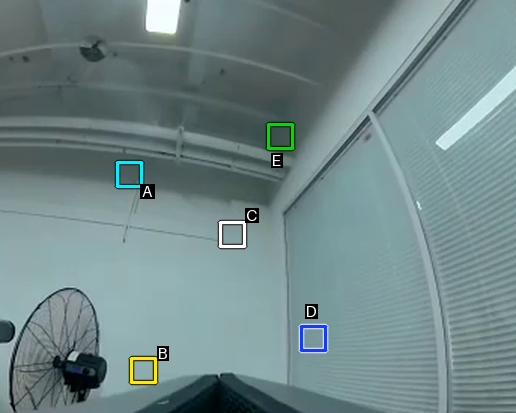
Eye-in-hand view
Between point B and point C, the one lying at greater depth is point C.
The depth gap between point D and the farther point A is 0.96 m.
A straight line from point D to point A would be 2.31 m long.
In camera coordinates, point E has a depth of 2.64 m.
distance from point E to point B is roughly 2.63 m
